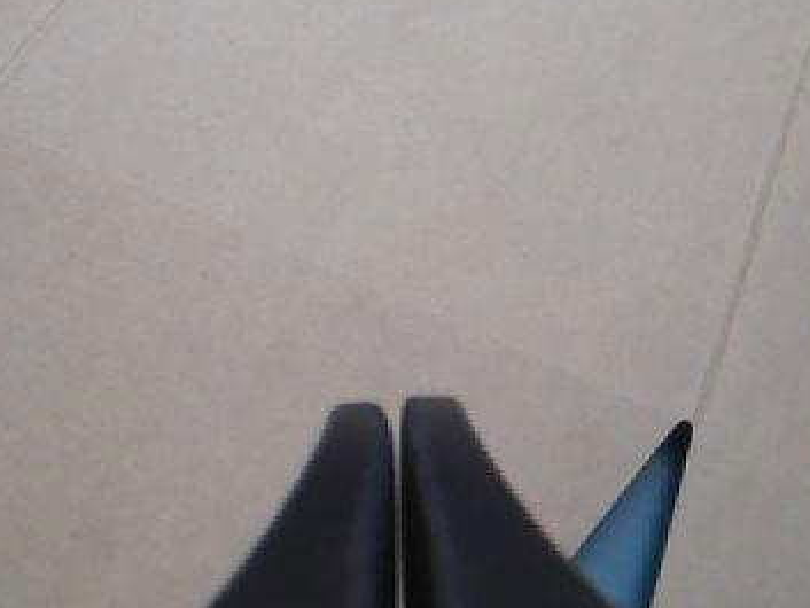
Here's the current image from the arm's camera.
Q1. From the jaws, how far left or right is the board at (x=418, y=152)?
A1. 0.7 cm to the right

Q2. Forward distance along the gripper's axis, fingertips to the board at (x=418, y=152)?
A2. Around 15.5 cm

